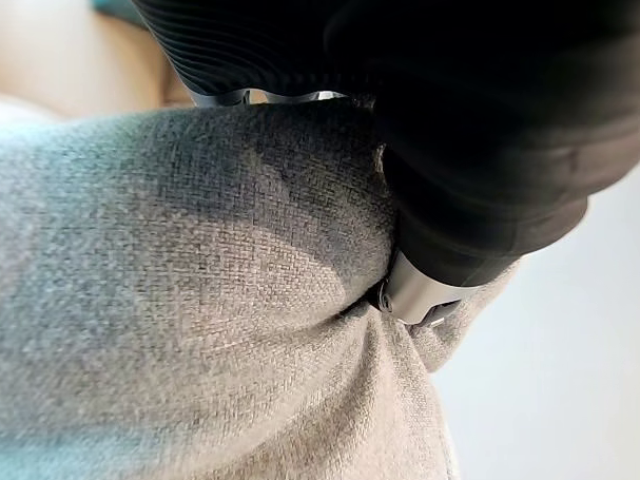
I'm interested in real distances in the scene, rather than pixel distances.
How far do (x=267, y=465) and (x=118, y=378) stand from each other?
0.129 ft

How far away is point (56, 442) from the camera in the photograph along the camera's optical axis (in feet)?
0.225

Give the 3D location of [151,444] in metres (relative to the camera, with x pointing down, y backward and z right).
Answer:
(0.047, -0.072, -0.039)

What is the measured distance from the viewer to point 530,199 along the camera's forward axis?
5.2 cm

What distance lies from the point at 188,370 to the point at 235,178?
0.043 meters

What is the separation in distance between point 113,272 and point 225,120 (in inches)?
1.52

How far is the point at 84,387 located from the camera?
0.068 m

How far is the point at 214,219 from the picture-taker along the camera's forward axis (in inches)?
2.63

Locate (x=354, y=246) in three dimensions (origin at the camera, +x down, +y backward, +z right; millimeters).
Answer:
(1, -67, 7)

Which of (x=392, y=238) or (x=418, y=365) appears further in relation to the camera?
(x=418, y=365)

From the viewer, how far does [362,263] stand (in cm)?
6.9

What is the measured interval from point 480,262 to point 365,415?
5.4 centimetres

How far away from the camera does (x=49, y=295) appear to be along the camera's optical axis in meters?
0.065

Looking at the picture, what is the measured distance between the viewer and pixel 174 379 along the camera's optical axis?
0.070m

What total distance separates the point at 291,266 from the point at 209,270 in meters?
0.018

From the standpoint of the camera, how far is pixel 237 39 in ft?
0.211

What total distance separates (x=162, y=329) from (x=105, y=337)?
0.011m

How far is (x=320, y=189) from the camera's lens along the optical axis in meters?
0.065

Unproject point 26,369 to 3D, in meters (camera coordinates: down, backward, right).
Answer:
(0.026, -0.064, -0.059)

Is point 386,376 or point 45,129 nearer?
point 45,129
